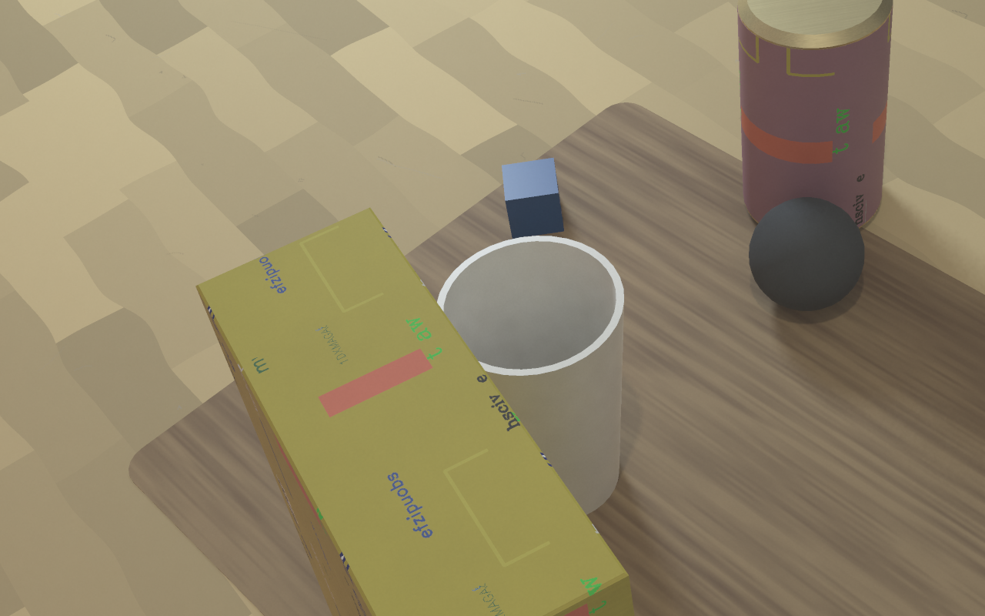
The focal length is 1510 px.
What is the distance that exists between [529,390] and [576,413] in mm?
27

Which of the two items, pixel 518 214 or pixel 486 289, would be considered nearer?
pixel 486 289

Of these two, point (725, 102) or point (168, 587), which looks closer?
point (168, 587)

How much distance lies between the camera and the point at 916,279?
27.38 inches

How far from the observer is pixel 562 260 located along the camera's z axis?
0.597 m

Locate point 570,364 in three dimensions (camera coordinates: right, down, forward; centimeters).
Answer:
(2.8, 2.1, 54.9)

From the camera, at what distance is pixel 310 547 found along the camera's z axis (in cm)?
49.5

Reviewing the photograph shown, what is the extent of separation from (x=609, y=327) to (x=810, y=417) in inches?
5.42

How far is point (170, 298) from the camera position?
0.759 meters

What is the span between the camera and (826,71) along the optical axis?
2.108 feet

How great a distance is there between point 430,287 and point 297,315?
310 millimetres

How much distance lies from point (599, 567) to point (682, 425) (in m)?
0.306

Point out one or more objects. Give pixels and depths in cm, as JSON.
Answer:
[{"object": "ball", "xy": [806, 254], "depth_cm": 65.6}, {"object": "can", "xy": [813, 102], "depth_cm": 65.5}]

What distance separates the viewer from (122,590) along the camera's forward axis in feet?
2.106

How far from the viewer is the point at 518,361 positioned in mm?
633

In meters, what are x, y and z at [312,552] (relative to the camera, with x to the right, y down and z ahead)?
(-0.059, 0.080, 0.497)

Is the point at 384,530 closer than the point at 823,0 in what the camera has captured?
Yes

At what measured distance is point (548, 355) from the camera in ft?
2.082
